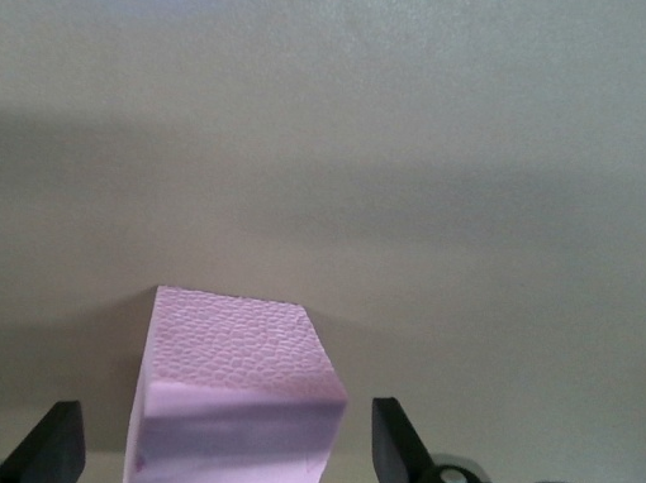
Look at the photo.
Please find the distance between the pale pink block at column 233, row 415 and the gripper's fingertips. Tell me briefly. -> Measured from the fingertips, the pale pink block at column 233, row 415 is 0.033 metres away.
